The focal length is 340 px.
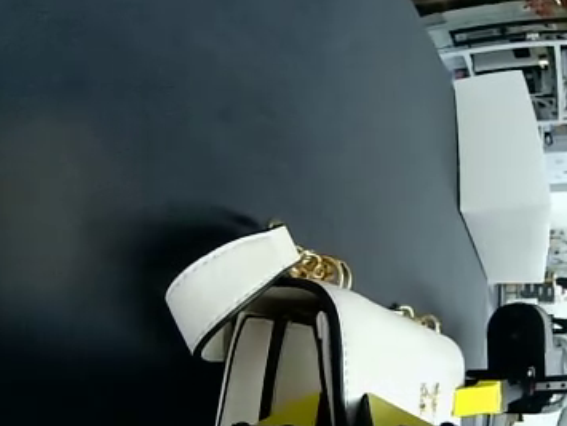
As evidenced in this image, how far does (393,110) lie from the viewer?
30.8 centimetres

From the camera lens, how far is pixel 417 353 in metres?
0.15

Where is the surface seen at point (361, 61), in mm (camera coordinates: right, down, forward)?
(60, -132, 265)

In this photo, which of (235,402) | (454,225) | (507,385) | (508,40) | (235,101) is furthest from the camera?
(508,40)

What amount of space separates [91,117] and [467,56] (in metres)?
3.23

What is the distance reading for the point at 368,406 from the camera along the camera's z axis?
9.4 cm

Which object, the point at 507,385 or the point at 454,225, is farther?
the point at 454,225

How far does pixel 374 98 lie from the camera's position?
274 millimetres

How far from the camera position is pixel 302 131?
0.622 feet

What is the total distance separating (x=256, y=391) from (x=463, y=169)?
517mm

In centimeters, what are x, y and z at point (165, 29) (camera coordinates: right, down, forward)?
(-5.3, -8.0, 12.4)

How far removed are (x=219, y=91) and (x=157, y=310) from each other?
0.312ft

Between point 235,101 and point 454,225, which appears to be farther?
point 454,225

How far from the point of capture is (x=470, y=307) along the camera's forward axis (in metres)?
0.52

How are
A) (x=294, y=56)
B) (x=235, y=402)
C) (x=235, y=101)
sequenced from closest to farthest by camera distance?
1. (x=235, y=402)
2. (x=235, y=101)
3. (x=294, y=56)

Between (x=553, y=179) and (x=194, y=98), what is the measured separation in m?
5.19

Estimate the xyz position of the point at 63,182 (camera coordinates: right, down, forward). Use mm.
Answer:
(-70, -13, 91)

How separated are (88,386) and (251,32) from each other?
17.4 centimetres

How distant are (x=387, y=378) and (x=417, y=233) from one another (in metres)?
0.22

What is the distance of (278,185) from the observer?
0.551 feet

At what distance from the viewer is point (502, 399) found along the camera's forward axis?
0.640 feet

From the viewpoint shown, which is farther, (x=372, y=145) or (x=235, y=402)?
(x=372, y=145)

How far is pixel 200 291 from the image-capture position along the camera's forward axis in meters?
0.10
